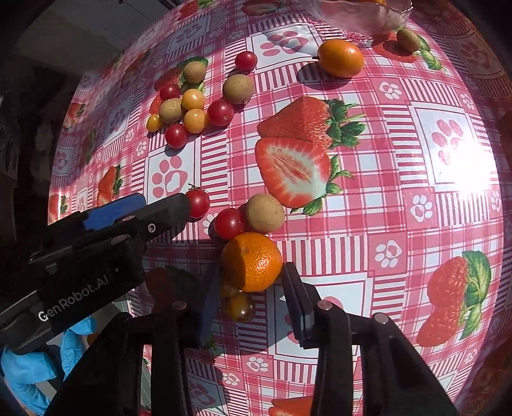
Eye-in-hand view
[request] Say which is more distant from the camera: the mandarin @ (251, 261) or the red tomato @ (229, 223).
[reply] The red tomato, I'd say.
[request] Could you tell me the width of the brown longan @ (265, 212)?
[reply] Maybe 0.025 m.
[request] Give me the direct distance from the mandarin @ (251, 261) to the strawberry-print tablecloth @ (367, 198).
[reply] I'd say 0.086 m.
